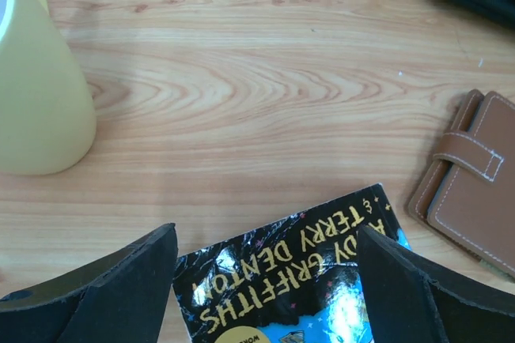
When the pale yellow round cup seen at (7, 103) is moved to the glossy blue-and-black paperback book seen at (283, 303), does it go right or left in the photo? Right.
With the strap seen at (471, 153) as the destination, does the pale yellow round cup seen at (7, 103) travel closer to the camera or farther from the camera? Farther.
In comparison with the pale yellow round cup seen at (7, 103), is the strap seen at (471, 153) positioned left or right in the photo? Right.
